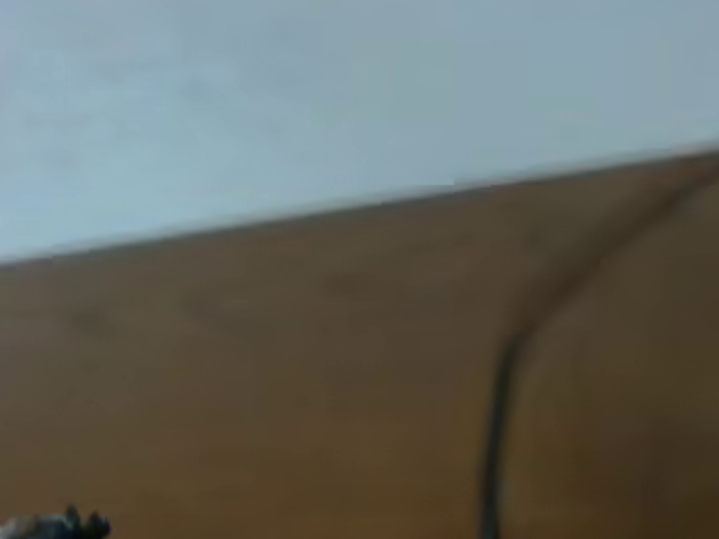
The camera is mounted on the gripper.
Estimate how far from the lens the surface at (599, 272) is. 451 mm
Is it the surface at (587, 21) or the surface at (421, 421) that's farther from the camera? the surface at (587, 21)
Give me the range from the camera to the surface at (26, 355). 547 mm
